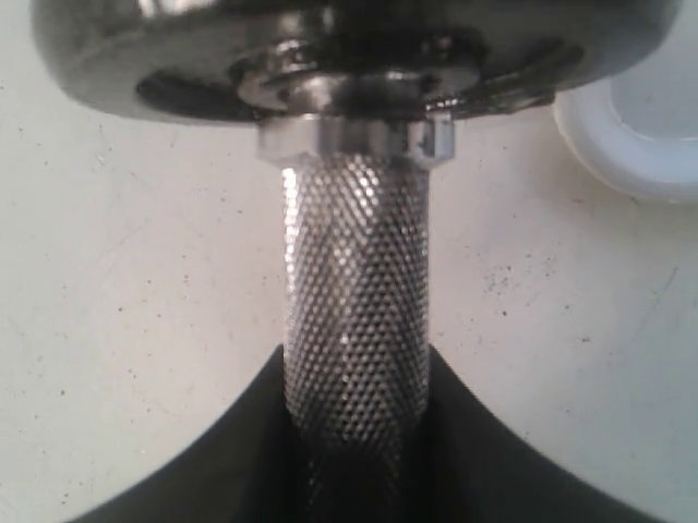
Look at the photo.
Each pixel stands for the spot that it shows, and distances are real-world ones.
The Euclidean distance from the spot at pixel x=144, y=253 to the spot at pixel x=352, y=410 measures 4 inches.
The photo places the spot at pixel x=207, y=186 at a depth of 7 inches.
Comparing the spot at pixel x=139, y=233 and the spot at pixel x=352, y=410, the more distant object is the spot at pixel x=139, y=233.
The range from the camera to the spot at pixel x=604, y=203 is 6 inches.
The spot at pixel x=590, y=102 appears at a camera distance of 6 inches.
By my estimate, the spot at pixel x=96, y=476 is 6 inches from the camera.
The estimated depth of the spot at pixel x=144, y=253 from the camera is 7 inches.
